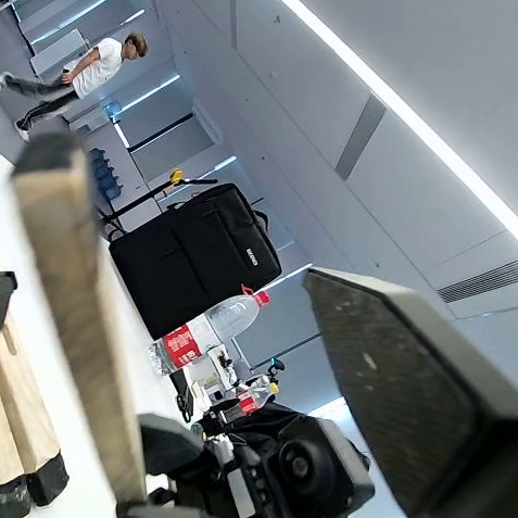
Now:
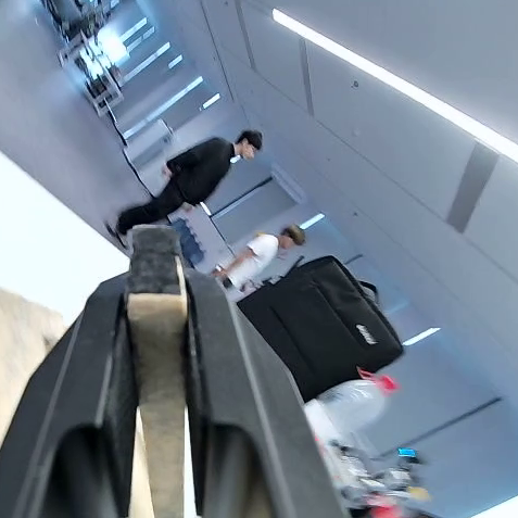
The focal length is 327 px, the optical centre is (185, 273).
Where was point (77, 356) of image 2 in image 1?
on the gripper
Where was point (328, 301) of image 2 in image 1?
[225, 227]
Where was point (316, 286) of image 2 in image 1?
[216, 211]
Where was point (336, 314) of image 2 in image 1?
[231, 239]
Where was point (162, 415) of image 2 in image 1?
moved
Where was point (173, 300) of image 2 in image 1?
moved
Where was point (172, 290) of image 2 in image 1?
moved
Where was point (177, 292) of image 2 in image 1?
moved
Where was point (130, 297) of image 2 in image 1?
moved
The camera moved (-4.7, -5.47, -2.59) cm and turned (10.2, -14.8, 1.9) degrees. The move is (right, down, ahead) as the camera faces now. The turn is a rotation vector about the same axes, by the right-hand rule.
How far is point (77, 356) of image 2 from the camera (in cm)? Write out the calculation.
Same point in image 1: it moves with the camera, so can't triangulate
Depth: about 6.0 cm
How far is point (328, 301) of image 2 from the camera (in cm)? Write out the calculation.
Same point in image 1: (225, 227)
Lens distortion: small
Corrected for the turn = (225, 227) rotated by (-10.2, 14.8, -1.9) degrees = (314, 282)
Shift in y = 282 - 301 = -19 px
Pixels from centre = 282 - 273 = 9 px
Depth = (focal length * move down - pixels from centre * move ahead) / shift = (327 * (-5.47) - 9 * (-2.59)) / (-19) = (-1788.69 - (-23.31)) / (-19) = -1765.38 / (-19) = 92.9 cm
